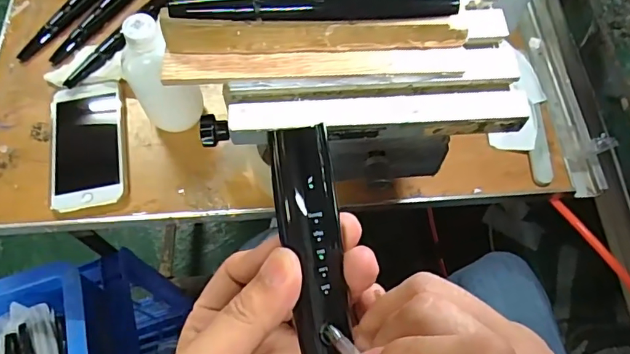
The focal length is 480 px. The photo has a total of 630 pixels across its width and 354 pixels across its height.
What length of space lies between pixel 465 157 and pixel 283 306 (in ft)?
1.276

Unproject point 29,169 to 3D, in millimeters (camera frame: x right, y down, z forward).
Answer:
(-319, -8, 540)

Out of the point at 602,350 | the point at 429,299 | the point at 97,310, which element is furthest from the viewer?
the point at 602,350

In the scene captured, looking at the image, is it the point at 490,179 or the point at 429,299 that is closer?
the point at 429,299

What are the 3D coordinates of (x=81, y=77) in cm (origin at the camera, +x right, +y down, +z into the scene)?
(-27.6, -11.8, 57.3)

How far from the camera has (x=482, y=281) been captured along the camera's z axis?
1.936 feet

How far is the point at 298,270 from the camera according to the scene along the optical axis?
8.00 inches

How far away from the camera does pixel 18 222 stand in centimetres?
49.6

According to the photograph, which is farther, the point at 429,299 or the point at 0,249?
the point at 0,249

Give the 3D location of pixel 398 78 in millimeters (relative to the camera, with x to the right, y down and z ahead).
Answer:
(54, -64, 316)

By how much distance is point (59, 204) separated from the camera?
51.1 cm

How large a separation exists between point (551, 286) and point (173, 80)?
112.0cm

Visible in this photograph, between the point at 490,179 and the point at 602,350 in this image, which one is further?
the point at 602,350

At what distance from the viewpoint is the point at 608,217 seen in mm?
620

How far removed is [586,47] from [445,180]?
21.6 cm

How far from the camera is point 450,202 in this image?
0.528 m

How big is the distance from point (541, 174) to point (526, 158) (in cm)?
2.4

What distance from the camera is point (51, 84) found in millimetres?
571

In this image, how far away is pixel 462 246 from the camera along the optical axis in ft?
3.900

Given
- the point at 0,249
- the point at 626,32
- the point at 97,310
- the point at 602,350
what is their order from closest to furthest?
the point at 626,32
the point at 97,310
the point at 602,350
the point at 0,249

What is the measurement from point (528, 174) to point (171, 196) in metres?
0.389

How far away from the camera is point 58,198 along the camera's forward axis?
0.511 meters

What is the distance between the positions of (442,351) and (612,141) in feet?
1.449
